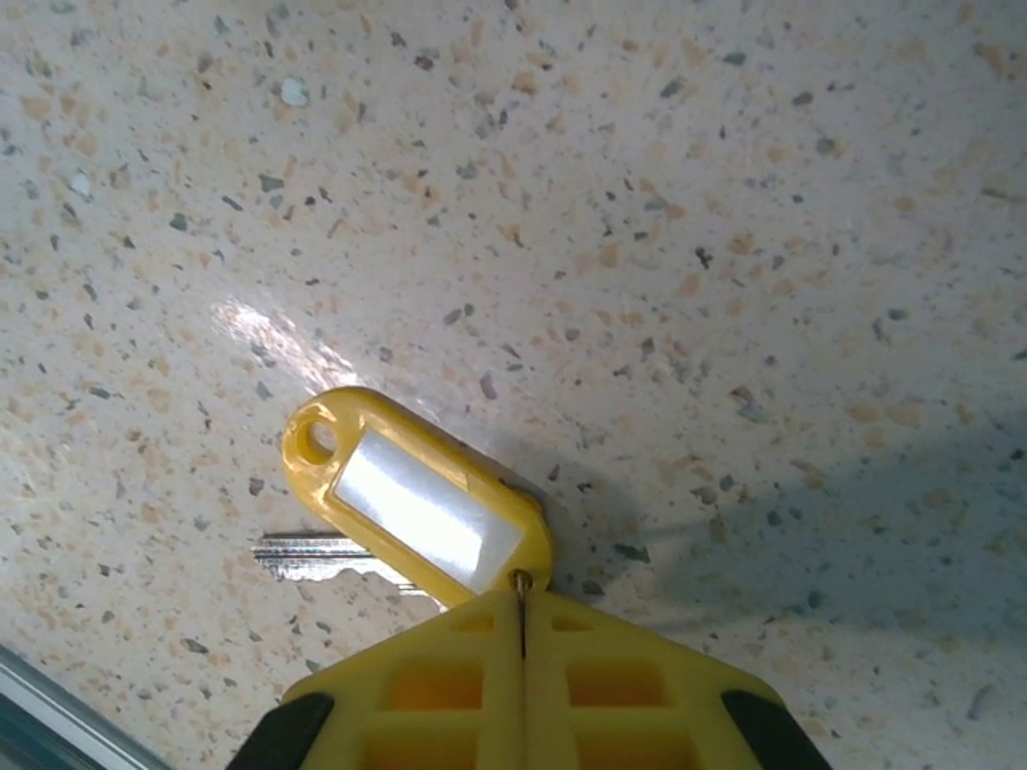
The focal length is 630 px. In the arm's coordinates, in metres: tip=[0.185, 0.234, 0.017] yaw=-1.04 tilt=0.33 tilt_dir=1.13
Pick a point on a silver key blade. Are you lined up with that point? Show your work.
Silver key blade: at (315, 555)
Where the gripper would land: (535, 594)
Offset right in the image ~ -0.039 m
Offset up in the image ~ 0.003 m
Image right, in the arm's axes = (cos(yaw), sin(yaw)) = (cos(-1.04), sin(-1.04)) = (0.506, -0.862)
Image up, in the arm's axes = (-sin(yaw), cos(yaw)) = (0.862, 0.506)
Move = offset right * image right + offset up * image up = -0.039 * (0.506, -0.862) + 0.003 * (0.862, 0.506) = (-0.017, 0.035) m
Goal = tip + move = (0.185, 0.234) + (-0.017, 0.035) = (0.168, 0.269) m
Length of the move = sqrt((-0.017)**2 + 0.035**2) = 0.039 m
Lined up (within 0.02 m)? 0.039 >= 0.02, so no
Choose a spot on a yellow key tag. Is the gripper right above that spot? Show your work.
Yellow key tag: at (421, 498)
Where the gripper would land: (535, 594)
Offset right in the image ~ -0.017 m
Offset up in the image ~ 0.016 m
Image right, in the arm's axes = (cos(yaw), sin(yaw)) = (cos(-1.04), sin(-1.04)) = (0.506, -0.862)
Image up, in the arm's axes = (-sin(yaw), cos(yaw)) = (0.862, 0.506)
Move = offset right * image right + offset up * image up = -0.017 * (0.506, -0.862) + 0.016 * (0.862, 0.506) = (0.005, 0.023) m
Goal = tip + move = (0.185, 0.234) + (0.005, 0.023) = (0.190, 0.257) m
Length of the move = sqrt(0.005**2 + 0.023**2) = 0.024 m
Lined up (within 0.02 m)? 0.024 >= 0.02, so no
